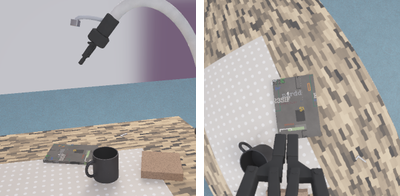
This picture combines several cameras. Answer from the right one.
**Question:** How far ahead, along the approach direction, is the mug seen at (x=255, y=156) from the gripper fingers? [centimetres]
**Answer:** Around 22.2 cm forward.

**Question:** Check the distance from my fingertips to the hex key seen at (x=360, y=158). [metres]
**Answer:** 0.419 m from the fingertips.

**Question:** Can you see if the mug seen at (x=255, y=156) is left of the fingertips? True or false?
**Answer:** true

